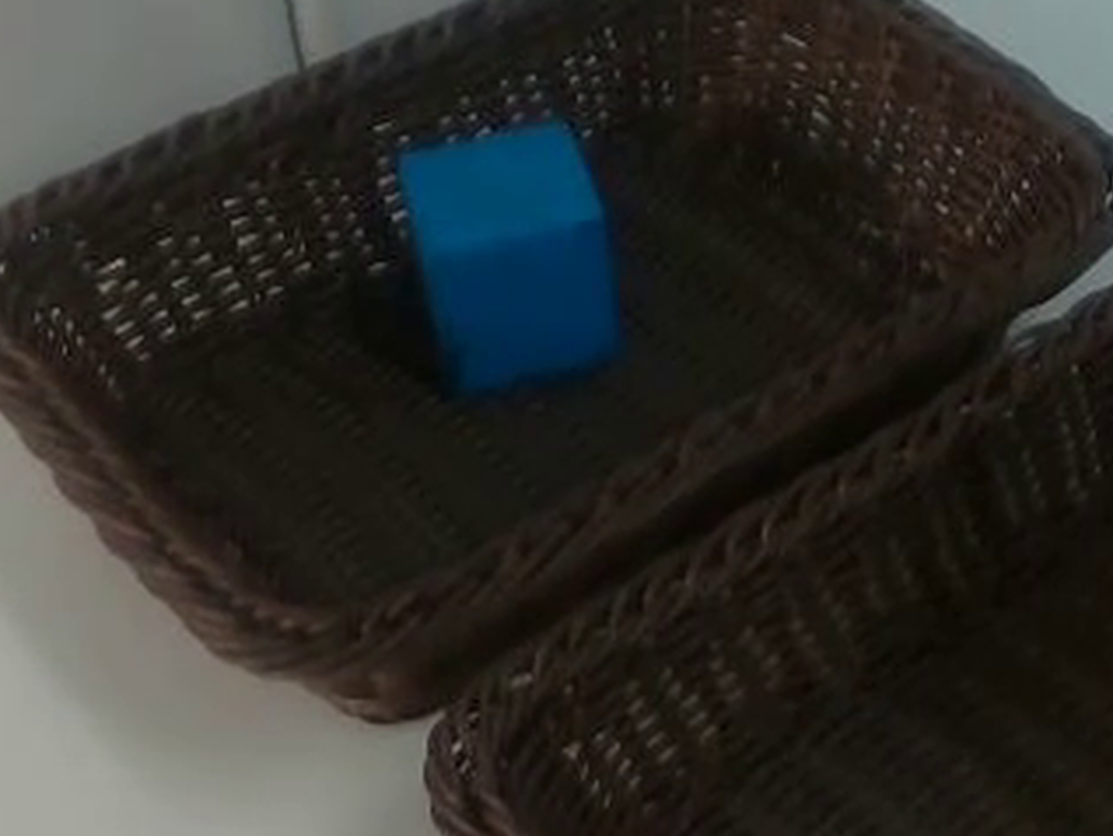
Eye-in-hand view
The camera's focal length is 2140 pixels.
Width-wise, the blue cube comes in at 5 centimetres.
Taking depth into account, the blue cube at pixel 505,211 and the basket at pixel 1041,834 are 22 centimetres apart.
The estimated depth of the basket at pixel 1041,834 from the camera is 52 centimetres.
